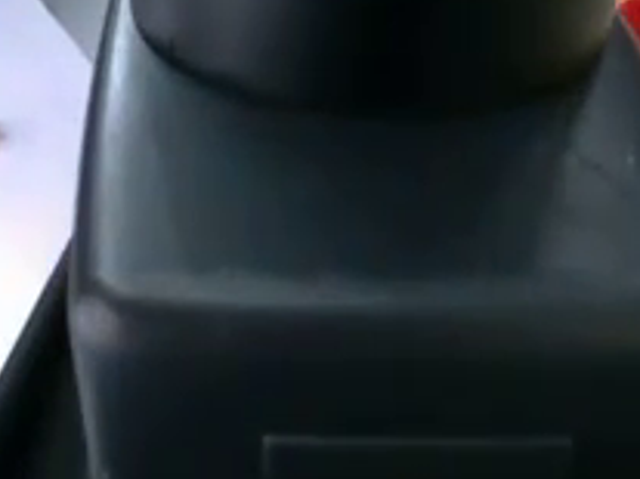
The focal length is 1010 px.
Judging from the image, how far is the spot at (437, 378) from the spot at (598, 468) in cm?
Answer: 1.2 centimetres
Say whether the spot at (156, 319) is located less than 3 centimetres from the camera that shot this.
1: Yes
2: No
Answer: 2
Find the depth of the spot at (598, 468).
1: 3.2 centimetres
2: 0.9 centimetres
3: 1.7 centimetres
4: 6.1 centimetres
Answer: 4
